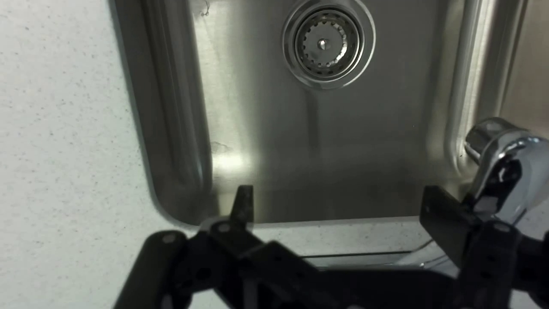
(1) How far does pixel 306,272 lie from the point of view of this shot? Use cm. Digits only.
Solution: 8.6
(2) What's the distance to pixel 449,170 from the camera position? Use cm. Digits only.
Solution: 42.6
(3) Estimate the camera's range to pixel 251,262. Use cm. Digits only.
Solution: 9.1
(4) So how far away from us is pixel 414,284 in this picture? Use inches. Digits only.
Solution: 3.5
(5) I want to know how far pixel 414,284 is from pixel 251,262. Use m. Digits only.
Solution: 0.047
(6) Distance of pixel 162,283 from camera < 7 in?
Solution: yes
